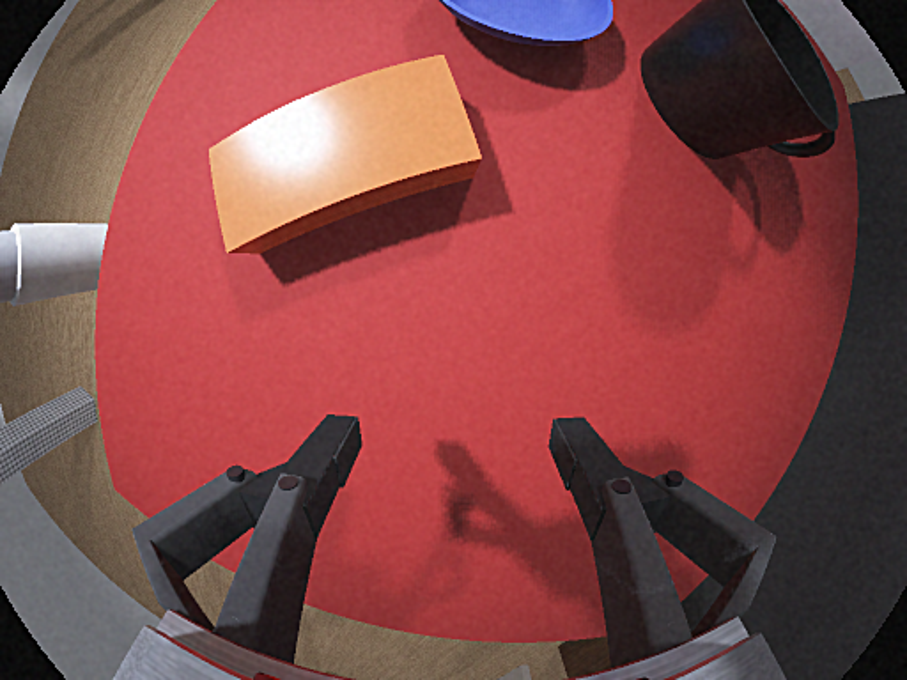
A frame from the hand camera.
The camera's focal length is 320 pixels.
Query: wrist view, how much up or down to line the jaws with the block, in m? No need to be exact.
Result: up by 0.09 metres
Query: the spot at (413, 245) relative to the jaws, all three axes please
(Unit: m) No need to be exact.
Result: left by 0.02 metres, up by 0.06 metres, forward by 0.06 metres
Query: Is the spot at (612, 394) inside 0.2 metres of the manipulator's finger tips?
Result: yep
